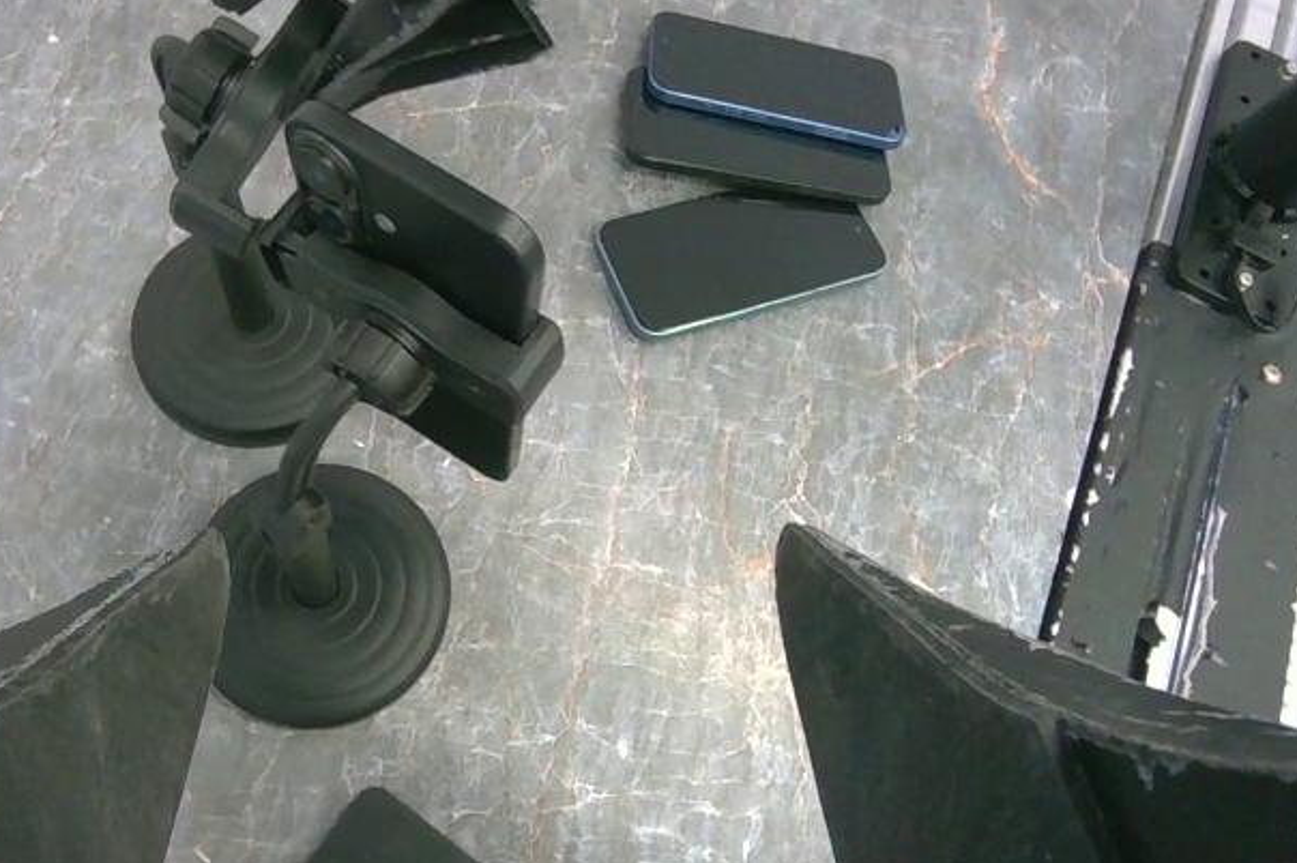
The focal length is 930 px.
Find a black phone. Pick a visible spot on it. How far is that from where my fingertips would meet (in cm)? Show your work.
Where the fingertips would meet: pixel (505, 548), depth ≈ 14.9 cm
Black phone: pixel (739, 155), depth ≈ 49.3 cm
Ahead = object depth - fingertip depth = 49.3 - 14.9 = 34.4 cm
Right of the fingertips ≈ 12.0 cm
Down from the fingertips ≈ -16.6 cm
Total distance = sqrt(ahead^2 + right^2 + down^2) = sqrt(34.4^2 + 12.0^2 + (-16.6)^2) = 40.0 cm
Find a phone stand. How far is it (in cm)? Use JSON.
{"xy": [226, 338], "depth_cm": 41.9}
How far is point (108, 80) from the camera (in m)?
0.477
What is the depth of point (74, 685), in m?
0.095
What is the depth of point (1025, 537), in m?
0.455
